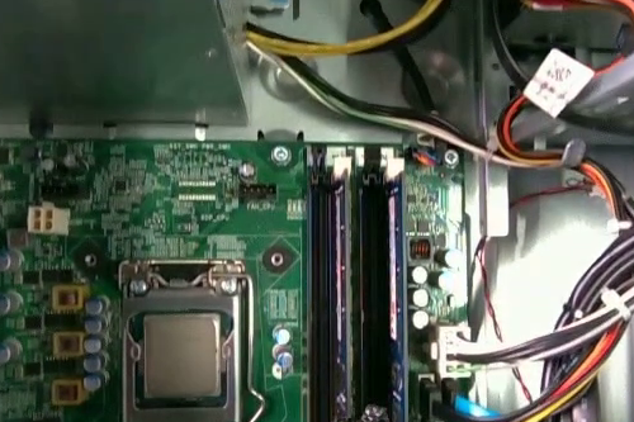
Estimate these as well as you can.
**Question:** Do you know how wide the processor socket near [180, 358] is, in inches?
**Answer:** Roughly 1.2 inches

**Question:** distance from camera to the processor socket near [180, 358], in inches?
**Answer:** Roughly 7.8 inches

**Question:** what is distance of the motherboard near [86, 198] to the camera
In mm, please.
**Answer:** Roughly 204 millimeters

